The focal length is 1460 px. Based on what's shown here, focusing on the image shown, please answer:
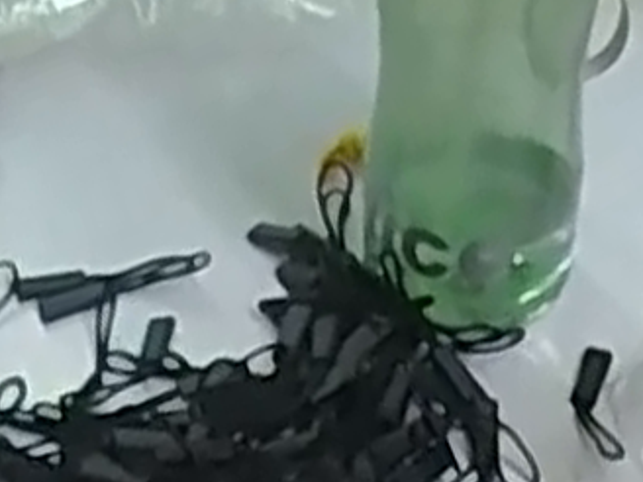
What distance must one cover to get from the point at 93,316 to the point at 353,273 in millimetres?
91

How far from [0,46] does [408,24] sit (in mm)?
204

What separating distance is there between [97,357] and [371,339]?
0.090 meters

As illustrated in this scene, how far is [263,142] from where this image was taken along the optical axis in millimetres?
636

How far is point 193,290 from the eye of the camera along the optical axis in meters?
0.503

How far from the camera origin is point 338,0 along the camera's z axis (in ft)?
2.119

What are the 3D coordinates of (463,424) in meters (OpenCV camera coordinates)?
(0.044, 0.056, 0.456)

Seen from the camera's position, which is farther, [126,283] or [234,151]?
[234,151]

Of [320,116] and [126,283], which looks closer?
[126,283]

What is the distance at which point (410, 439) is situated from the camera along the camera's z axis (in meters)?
0.450

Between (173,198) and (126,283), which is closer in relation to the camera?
(126,283)

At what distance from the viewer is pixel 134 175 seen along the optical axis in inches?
24.44

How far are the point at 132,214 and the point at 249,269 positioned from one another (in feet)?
0.416

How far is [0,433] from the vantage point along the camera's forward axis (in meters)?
0.455

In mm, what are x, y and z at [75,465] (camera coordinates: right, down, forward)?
(-73, 66, 438)

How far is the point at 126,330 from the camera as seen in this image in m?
0.490

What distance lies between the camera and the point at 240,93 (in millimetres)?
627

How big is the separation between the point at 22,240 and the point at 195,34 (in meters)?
0.112

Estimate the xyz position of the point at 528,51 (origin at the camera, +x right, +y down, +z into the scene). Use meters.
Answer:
(0.069, -0.063, 0.485)

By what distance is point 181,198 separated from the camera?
2.073ft
